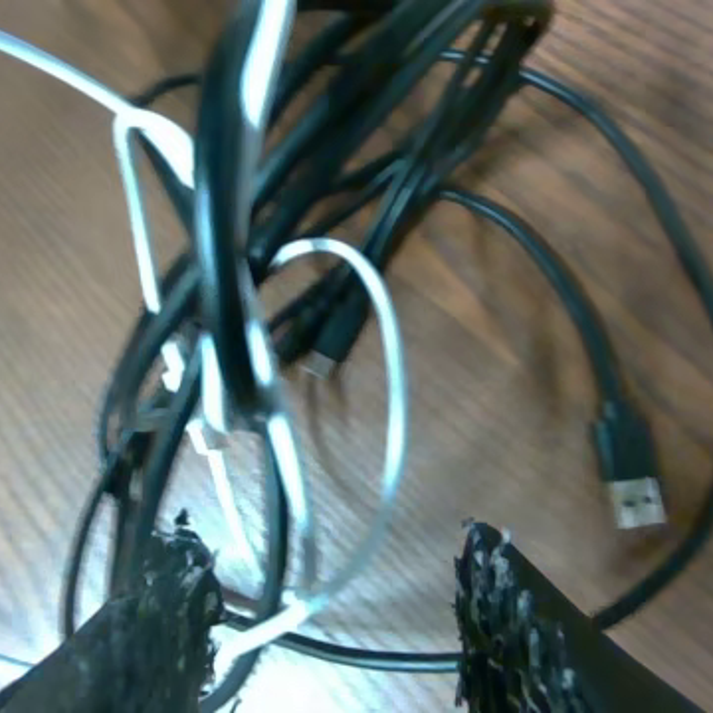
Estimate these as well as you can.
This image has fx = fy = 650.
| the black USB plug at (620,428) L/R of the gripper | Right. |
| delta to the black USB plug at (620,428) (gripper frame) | Right by 8.4 cm, down by 2.4 cm, forward by 8.6 cm. |
